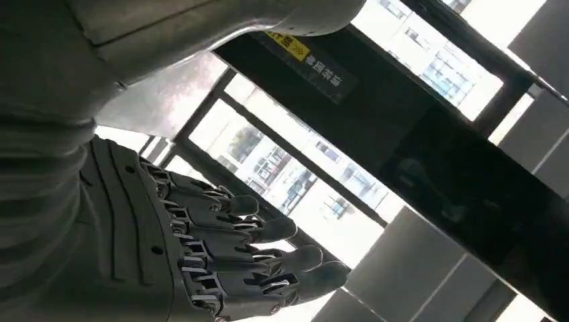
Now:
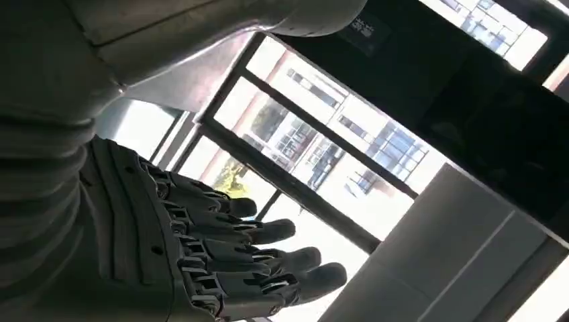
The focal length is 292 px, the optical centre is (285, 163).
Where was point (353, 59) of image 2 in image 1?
[322, 105]
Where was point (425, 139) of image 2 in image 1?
[385, 183]
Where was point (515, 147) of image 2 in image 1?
[468, 195]
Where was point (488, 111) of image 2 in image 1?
[444, 161]
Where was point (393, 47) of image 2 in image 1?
[359, 96]
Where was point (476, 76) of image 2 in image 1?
[433, 127]
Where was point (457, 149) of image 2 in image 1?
[414, 193]
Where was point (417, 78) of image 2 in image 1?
[380, 126]
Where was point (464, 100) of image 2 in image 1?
[423, 149]
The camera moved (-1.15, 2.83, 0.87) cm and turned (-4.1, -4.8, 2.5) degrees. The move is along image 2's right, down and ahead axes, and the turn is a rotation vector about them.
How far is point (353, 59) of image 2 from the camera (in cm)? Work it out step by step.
Match in image 1: (322, 105)
Lens distortion: small
Without the rotation = (322, 105) rotated by (4.1, 4.8, -2.5) degrees = (345, 80)
Disparity in y = 80 − 59 = 21 px
Pixels from centre = 80 − 163 = -83 px
Depth = (focal length × move down − pixels from centre × move ahead) / disparity = (292 × 2.83 − (-83) × 0.87) / 21 = (826.36 − (-72.21)) / 21 = 898.57 / 21 = 42.8 cm
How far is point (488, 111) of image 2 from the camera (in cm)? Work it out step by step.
Match in image 1: (444, 161)
Lens distortion: small
Without the rotation = (444, 161) rotated by (4.1, 4.8, -2.5) degrees = (477, 132)
Disparity in y = 132 − 111 = 21 px
Pixels from centre = 132 − 163 = -31 px
Depth = (focal length × move down − pixels from centre × move ahead) / disparity = (292 × 2.83 − (-31) × 0.87) / 21 = (826.36 − (-26.97)) / 21 = 853.33 / 21 = 40.6 cm
